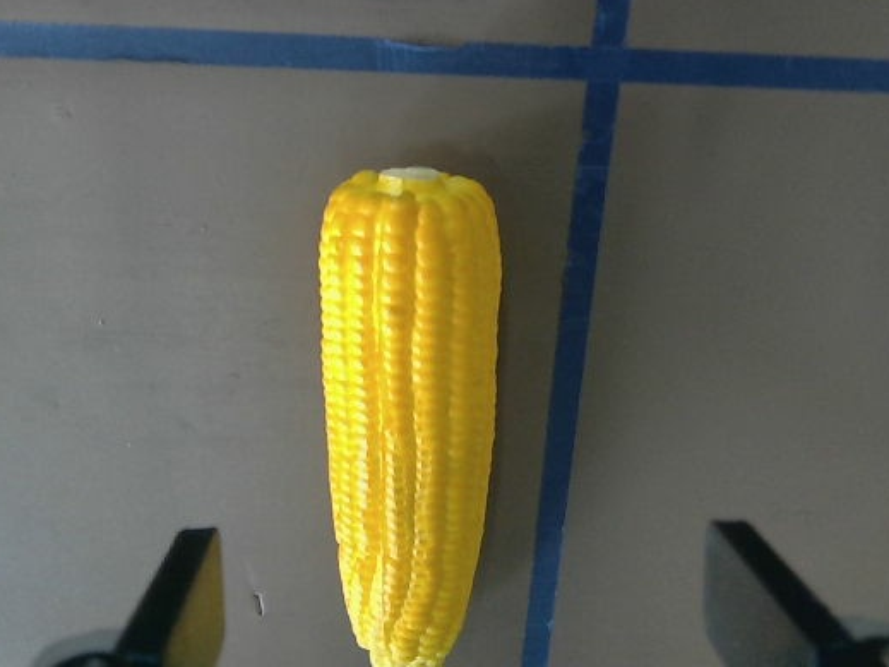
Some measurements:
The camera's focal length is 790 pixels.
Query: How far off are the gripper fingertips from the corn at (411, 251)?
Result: 7.1 cm.
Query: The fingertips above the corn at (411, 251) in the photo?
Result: No.
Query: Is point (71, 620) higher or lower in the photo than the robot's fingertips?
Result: Lower.
